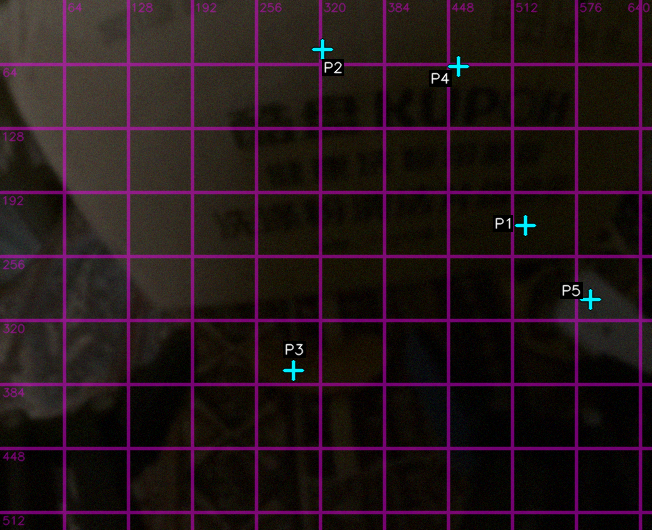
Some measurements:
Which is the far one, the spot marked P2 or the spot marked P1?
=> The spot marked P1
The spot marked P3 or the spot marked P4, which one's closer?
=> The spot marked P4
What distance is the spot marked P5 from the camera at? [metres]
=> 0.121 m
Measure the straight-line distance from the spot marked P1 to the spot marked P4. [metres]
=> 0.077 m
